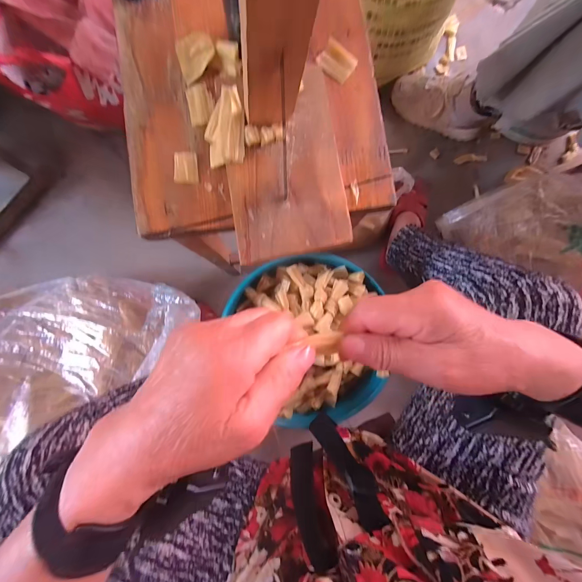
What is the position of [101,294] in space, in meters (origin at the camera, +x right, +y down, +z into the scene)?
(-0.365, 0.006, 0.540)

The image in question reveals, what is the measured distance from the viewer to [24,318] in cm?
52.0

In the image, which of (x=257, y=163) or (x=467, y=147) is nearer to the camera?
(x=257, y=163)

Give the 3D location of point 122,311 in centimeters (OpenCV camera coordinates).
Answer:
(-31.4, 3.9, 52.1)

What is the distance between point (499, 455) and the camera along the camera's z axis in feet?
0.972

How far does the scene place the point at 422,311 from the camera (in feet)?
0.530

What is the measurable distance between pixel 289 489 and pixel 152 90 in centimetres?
43.7

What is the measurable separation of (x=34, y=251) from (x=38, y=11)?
453 mm

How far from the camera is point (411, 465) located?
1.049ft

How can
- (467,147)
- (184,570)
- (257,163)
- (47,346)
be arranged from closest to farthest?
(257,163) → (184,570) → (47,346) → (467,147)

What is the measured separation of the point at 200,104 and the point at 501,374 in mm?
314

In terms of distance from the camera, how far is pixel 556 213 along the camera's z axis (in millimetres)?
556

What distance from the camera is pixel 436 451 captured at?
321mm

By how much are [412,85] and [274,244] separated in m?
0.684

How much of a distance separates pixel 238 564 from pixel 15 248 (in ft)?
2.532

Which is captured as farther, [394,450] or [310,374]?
[310,374]

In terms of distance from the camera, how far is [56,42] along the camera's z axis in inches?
18.60

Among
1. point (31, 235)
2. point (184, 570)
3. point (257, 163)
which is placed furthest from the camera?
point (31, 235)

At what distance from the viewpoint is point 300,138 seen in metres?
0.252

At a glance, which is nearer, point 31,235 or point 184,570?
point 184,570

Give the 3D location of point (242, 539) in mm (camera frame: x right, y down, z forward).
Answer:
(-50, 259, 293)

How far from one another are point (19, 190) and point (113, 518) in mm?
848

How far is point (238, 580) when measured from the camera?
284 mm
